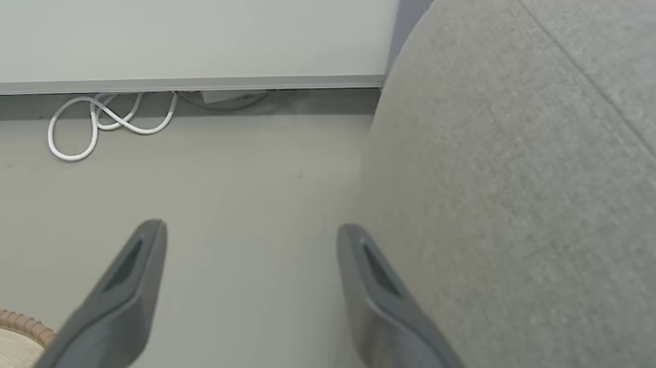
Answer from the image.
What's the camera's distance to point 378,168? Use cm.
About 30 centimetres.

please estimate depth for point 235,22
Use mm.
About 567 millimetres.

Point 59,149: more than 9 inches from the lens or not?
Yes.

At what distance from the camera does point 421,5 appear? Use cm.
About 58 centimetres.

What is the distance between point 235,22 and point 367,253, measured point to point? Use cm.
About 54 centimetres.

